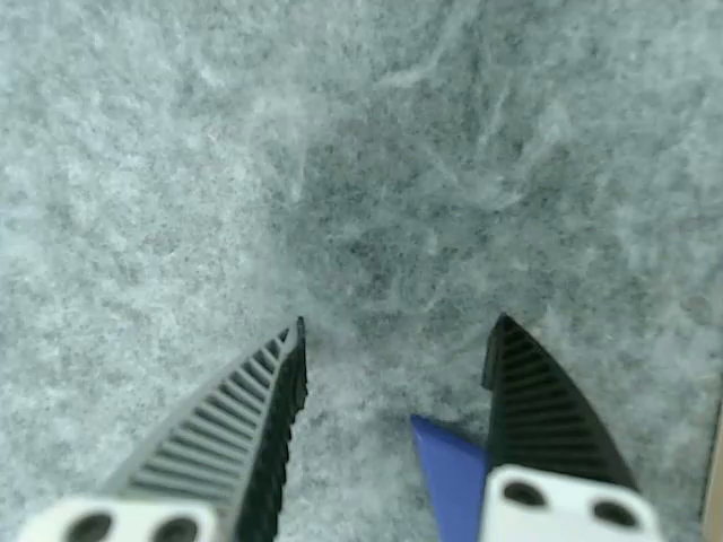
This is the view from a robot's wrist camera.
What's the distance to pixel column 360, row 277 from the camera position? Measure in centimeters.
12.7 cm
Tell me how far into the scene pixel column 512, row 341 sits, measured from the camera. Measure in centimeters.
11.4 cm
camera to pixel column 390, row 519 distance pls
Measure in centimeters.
14.4 cm
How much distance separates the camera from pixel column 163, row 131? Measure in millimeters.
118 mm
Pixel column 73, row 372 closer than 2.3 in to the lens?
no
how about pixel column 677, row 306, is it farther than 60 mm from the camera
yes
